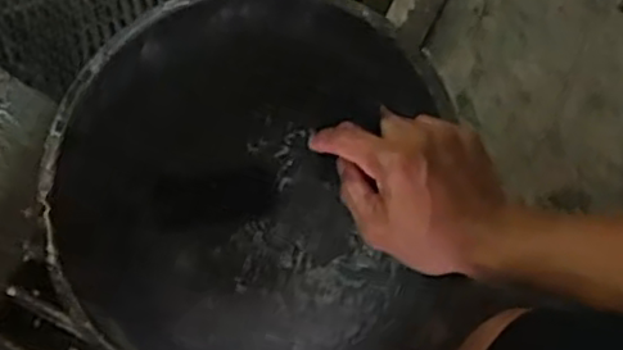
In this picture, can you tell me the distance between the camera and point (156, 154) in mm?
776

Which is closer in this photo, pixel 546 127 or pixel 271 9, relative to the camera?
pixel 271 9

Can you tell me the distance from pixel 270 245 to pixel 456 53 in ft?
1.01

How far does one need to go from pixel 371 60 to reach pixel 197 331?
28.1 centimetres

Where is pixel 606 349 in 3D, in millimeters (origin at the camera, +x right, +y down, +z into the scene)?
(158, 94, 457)

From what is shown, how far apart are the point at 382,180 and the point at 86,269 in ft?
0.97

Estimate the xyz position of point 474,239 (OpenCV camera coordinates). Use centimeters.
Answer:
(10.3, 4.1, 53.8)

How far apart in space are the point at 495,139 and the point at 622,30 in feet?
0.61

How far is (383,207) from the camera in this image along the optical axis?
22.01 inches

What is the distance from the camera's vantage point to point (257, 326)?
29.45 inches

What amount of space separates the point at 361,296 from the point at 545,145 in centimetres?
26.8

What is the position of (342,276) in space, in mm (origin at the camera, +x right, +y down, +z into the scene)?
(28, 91, 760)

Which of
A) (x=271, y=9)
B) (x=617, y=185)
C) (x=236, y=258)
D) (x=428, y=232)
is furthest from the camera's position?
(x=617, y=185)

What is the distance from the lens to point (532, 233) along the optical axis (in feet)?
1.72

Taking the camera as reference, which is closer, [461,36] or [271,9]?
[271,9]

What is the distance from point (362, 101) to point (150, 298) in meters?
0.25

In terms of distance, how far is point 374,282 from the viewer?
75.4cm

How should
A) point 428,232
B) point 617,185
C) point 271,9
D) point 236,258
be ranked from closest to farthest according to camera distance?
point 428,232, point 271,9, point 236,258, point 617,185

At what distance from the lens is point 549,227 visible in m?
0.53

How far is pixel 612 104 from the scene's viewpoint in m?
0.89

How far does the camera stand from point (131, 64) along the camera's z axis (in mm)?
648

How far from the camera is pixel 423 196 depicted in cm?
54.1

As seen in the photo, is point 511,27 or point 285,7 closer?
point 285,7
